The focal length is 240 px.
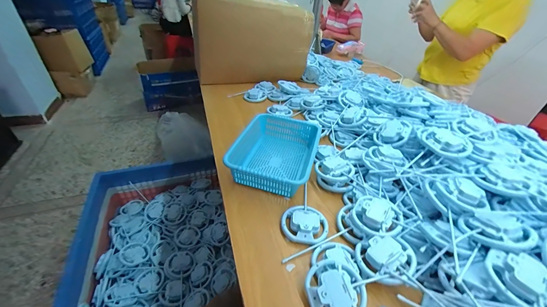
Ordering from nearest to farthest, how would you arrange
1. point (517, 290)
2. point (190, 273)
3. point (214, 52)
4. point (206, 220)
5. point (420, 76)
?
point (517, 290)
point (190, 273)
point (206, 220)
point (214, 52)
point (420, 76)

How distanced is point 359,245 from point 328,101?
2.121 ft

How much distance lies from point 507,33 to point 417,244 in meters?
1.338

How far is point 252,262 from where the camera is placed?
0.478 m

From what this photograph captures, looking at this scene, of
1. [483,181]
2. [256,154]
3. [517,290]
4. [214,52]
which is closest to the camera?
[517,290]

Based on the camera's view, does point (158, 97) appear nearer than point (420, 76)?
No

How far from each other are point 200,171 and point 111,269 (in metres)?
0.574

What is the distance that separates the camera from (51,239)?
136.0cm

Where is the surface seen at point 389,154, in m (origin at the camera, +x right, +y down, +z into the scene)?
(0.313, 0.002, 0.644)

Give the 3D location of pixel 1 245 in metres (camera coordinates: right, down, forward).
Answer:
(-1.498, 0.504, 1.317)

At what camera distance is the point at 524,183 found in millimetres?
483

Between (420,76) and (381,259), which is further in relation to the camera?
(420,76)

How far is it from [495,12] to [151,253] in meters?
1.964

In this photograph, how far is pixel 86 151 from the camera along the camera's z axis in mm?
2134

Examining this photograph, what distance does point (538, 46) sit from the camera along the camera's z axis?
5.358 ft

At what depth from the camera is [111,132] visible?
7.694ft

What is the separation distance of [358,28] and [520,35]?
1239mm

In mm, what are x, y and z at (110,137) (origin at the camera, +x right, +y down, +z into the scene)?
(-1381, -138, 2023)

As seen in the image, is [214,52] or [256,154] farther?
[214,52]

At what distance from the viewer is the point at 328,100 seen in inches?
39.07

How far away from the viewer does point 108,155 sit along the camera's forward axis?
6.755 feet

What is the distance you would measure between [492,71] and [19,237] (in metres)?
3.360

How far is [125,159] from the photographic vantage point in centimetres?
200.7
